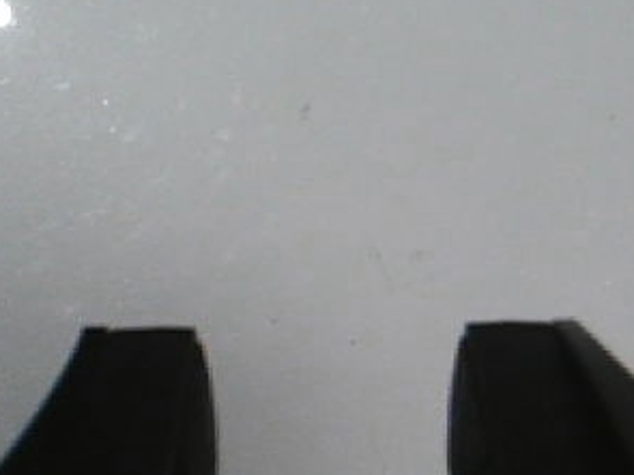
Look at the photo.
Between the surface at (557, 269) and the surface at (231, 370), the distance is 11 centimeters.
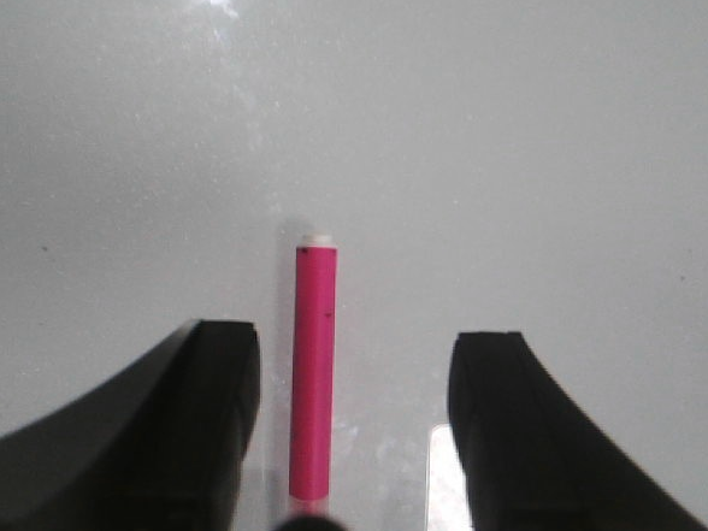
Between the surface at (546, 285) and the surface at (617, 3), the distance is 13 centimeters.
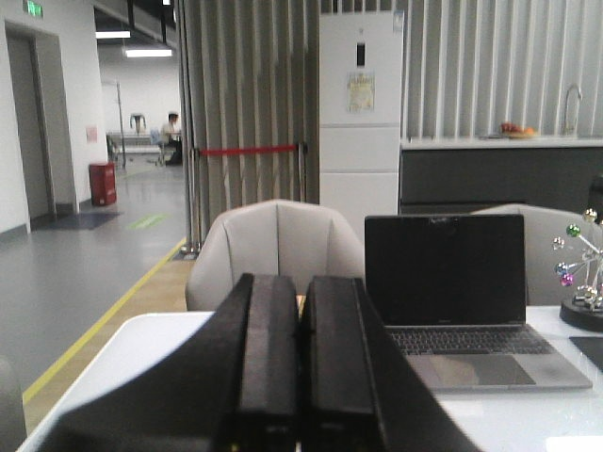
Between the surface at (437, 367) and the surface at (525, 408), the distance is 13 centimeters.
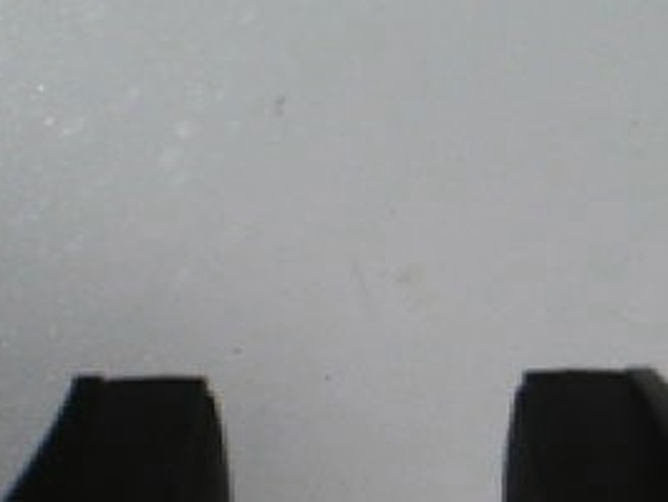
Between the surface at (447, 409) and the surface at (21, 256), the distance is 12 centimeters.
